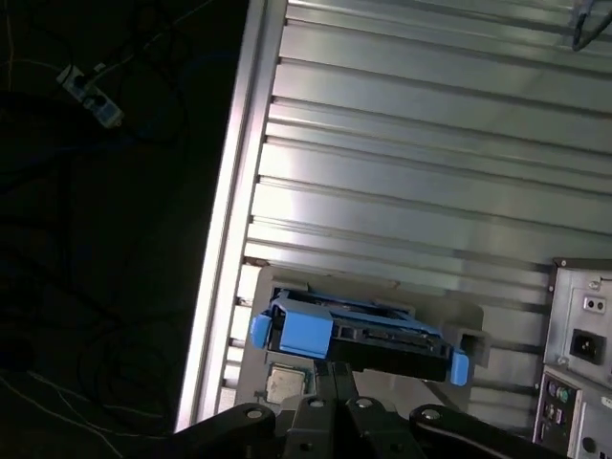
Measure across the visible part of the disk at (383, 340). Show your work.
True span ≈ 11.7 cm
Edge pixels: (253, 317), (467, 355)
Apparent span = √((467 − 253)² + (355 − 317)²) = 217 px
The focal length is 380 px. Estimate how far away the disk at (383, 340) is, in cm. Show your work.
Distance from the camera = focal length × true span / apparent span = 380 × 11.7 / 217 = 20.5 cm
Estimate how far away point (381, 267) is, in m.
0.367
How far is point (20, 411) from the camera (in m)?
1.195
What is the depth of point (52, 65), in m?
1.194
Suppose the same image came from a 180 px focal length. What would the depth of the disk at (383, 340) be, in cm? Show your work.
Distance from the camera = focal length × true span / apparent span = 180 × 11.7 / 217 = 9.7 cm
